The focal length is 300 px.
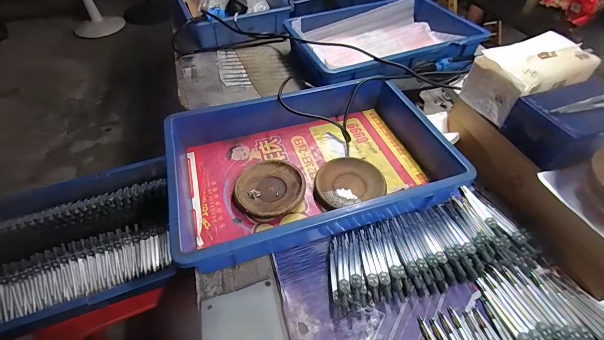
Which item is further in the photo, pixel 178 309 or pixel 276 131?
pixel 178 309

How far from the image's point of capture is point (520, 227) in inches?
17.34

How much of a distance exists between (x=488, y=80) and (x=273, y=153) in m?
0.37

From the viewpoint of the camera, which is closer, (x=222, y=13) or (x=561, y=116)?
(x=561, y=116)

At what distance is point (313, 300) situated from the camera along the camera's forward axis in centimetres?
39.7

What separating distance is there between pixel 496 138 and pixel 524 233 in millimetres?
149

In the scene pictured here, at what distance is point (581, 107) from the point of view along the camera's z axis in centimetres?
39.3

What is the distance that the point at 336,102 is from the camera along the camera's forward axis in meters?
0.61

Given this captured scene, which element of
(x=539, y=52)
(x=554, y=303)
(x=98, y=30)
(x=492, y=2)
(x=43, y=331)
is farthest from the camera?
(x=98, y=30)

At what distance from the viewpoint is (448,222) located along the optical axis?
1.506 feet

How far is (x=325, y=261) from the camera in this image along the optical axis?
43.3 centimetres

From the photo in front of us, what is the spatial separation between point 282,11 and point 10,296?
839 mm

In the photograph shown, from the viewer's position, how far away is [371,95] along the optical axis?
0.62 meters

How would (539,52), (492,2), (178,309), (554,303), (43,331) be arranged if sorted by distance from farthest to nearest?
(492,2)
(178,309)
(43,331)
(539,52)
(554,303)

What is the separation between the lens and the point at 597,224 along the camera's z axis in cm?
35.7

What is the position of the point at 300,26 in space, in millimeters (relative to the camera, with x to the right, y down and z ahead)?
(-3, -373, 786)

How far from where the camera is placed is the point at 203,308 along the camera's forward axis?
14.97 inches

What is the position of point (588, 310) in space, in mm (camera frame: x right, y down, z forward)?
(357, 175, 376)

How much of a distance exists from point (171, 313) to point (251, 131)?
1.823 ft

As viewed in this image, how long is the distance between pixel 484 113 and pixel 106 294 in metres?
0.67

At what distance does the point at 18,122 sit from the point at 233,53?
1478mm

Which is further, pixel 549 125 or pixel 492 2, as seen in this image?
pixel 492 2

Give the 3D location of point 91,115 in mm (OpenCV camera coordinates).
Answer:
(-1089, -282, 1558)
